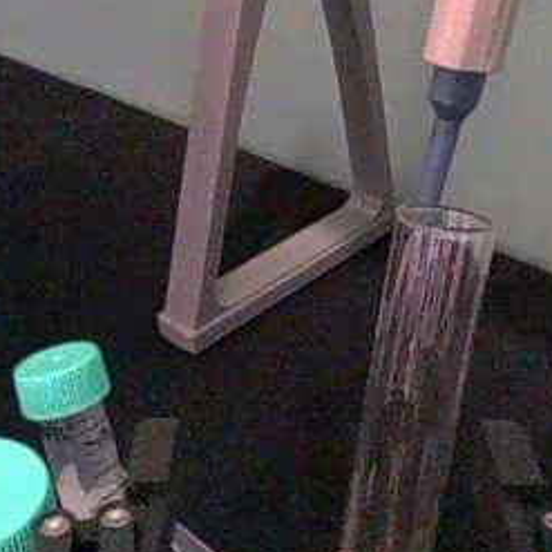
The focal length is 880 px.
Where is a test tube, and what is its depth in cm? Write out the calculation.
Position in the image: (441, 249)
Opposite edges: (362, 412), (454, 429)
Size in pixels = sqrt((454 - 362)^2 + (429 - 412)^2) = 94 px
Real size ≈ 1.7 cm
Depth = focal length * real size / size in pixels = 880 * 1.7 / 94 = 15.9 cm
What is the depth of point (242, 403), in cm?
38.7
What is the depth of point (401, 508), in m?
0.165
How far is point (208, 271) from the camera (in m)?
0.408
